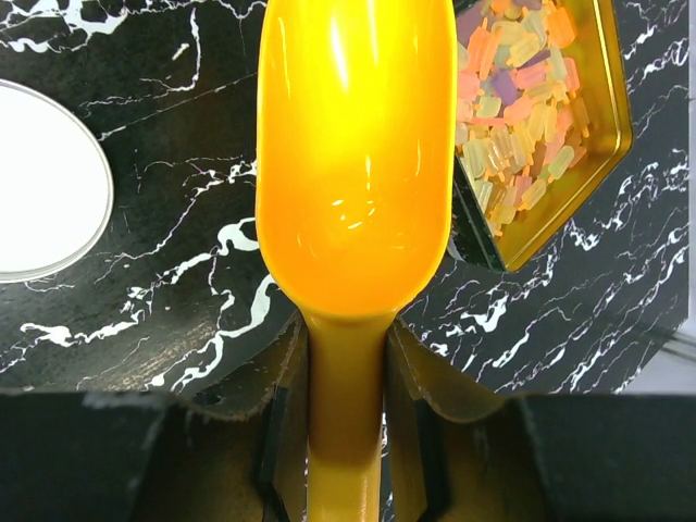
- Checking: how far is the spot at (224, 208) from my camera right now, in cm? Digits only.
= 24.0
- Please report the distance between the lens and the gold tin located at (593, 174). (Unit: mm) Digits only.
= 343
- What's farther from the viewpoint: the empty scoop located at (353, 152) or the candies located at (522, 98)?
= candies
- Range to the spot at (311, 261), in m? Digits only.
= 0.121
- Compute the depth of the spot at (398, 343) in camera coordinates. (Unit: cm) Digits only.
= 11.2
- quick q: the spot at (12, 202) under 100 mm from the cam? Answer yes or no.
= no
